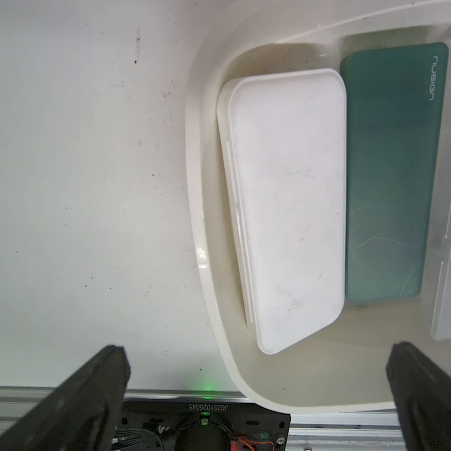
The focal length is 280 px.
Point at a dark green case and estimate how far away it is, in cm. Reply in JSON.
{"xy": [395, 77], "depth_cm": 19.6}
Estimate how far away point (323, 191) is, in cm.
20.4
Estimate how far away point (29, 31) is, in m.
0.198
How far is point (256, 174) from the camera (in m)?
0.182
